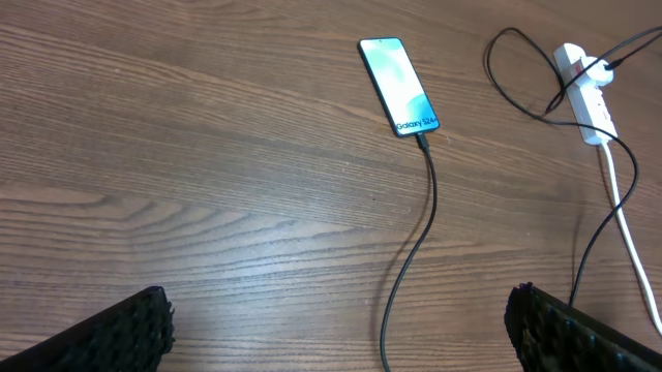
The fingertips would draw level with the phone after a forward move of 0.409m.
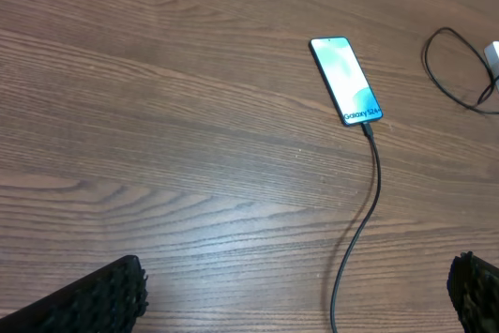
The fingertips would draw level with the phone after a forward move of 0.397m.
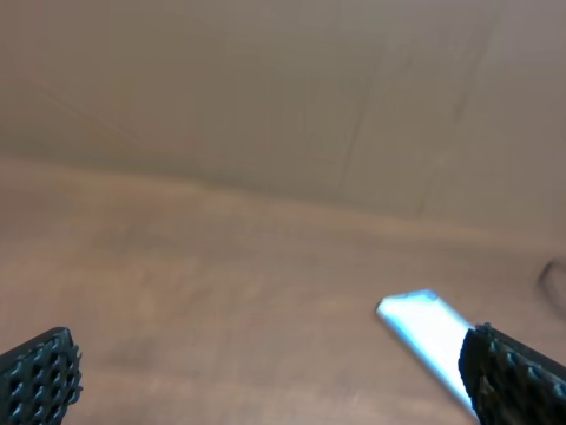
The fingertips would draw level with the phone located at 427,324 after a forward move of 0.224m.
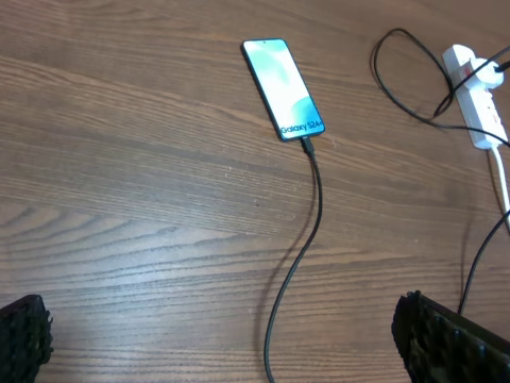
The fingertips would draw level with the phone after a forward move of 0.409m.
